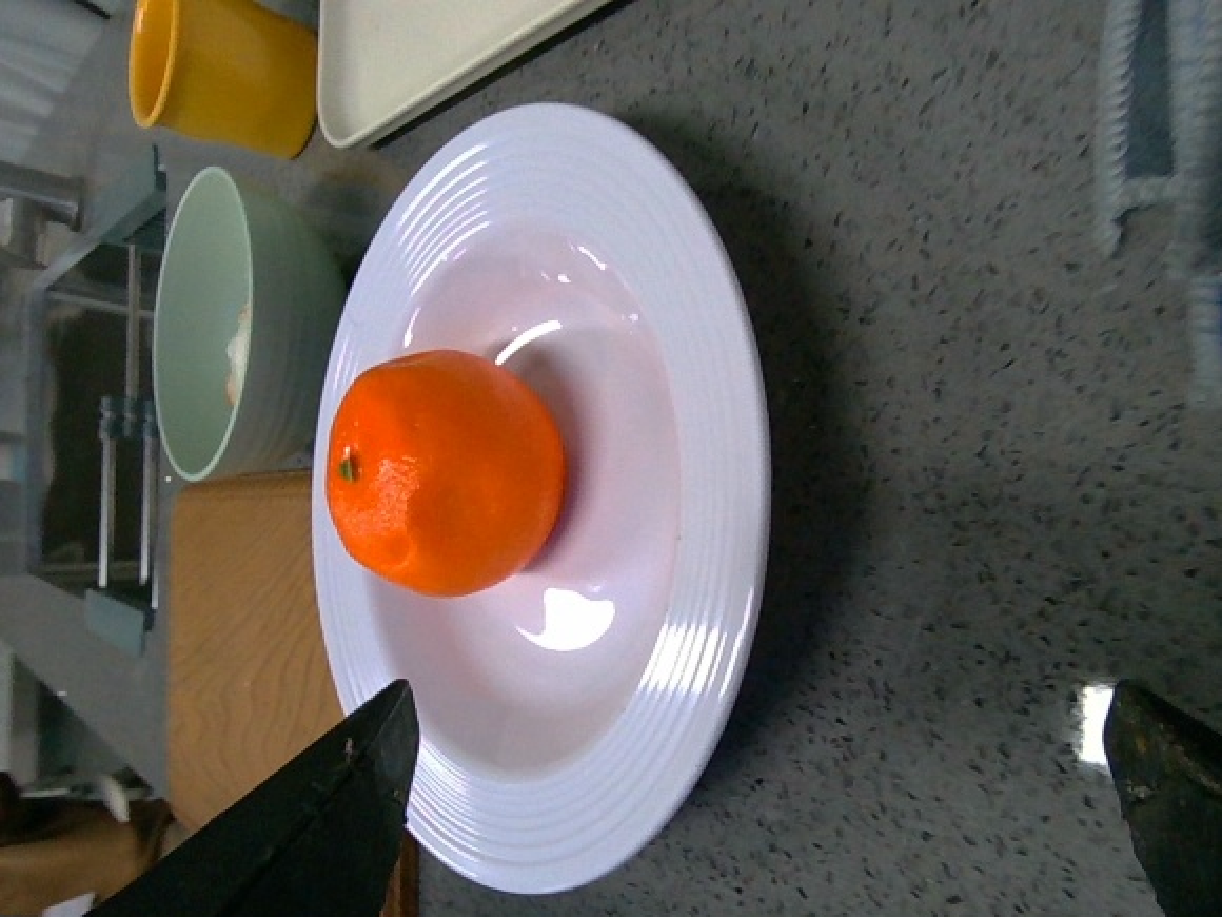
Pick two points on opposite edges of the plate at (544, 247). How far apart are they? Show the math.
True span ≈ 21.0 cm
Opposite edges: (540, 106), (540, 892)
Span in the image = 892 − 106 = 786 px
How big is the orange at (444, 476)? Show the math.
True span ≈ 7.2 cm
Opposite edges: (444, 350), (444, 595)
Span in the image = 595 − 350 = 245 px
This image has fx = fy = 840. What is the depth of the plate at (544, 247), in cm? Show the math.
Distance = focal length × true span ÷ span in the image = 840 × 21.0 ÷ 786 = 22.4 cm
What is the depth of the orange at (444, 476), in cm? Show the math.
Distance = focal length × true span ÷ span in the image = 840 × 7.2 ÷ 245 = 24.7 cm
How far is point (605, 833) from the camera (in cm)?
20.3
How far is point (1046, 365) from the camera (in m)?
0.164
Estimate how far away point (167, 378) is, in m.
0.408
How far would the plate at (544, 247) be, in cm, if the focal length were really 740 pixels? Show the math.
Distance = focal length × true span ÷ span in the image = 740 × 21.0 ÷ 786 = 19.8 cm
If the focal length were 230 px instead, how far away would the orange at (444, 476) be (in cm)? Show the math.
Distance = focal length × true span ÷ span in the image = 230 × 7.2 ÷ 245 = 6.8 cm
